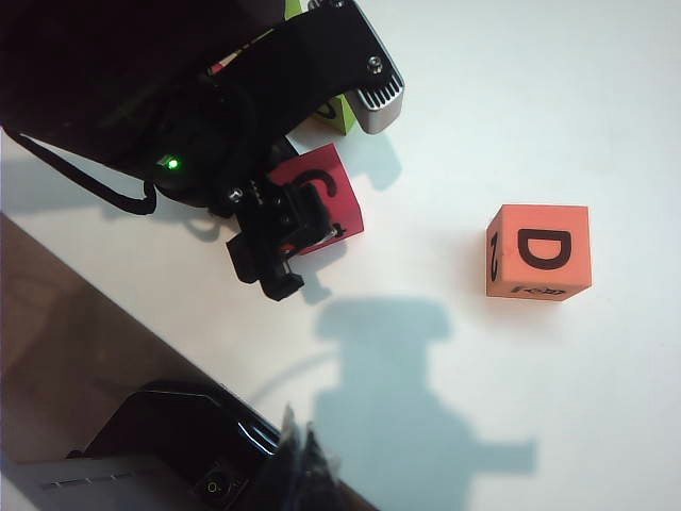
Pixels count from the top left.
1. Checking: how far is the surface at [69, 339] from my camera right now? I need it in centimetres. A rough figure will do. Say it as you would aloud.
one hundred sixteen centimetres
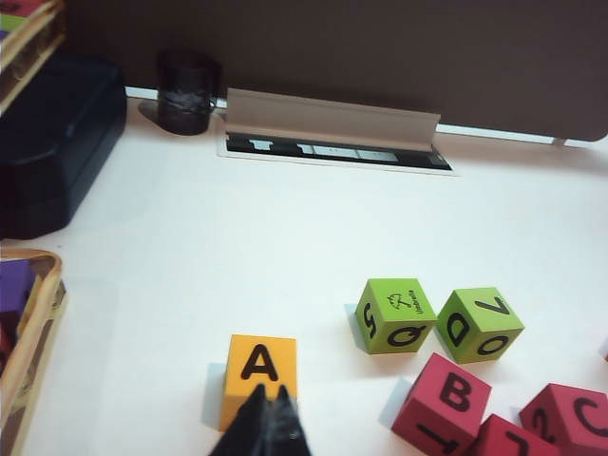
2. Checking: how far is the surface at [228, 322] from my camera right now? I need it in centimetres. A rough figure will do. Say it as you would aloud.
forty centimetres
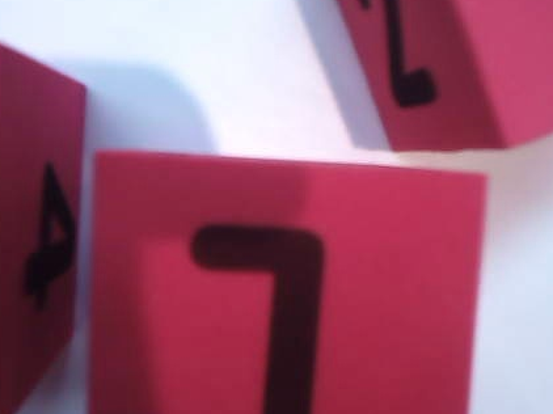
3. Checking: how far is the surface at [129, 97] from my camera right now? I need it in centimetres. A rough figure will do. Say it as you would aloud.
twelve centimetres
